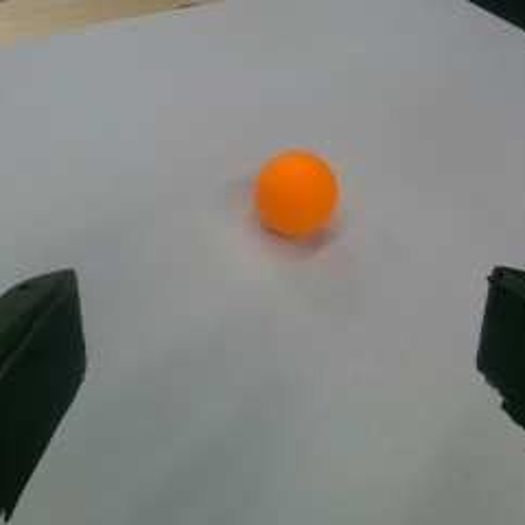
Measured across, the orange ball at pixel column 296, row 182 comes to 3.8 cm.
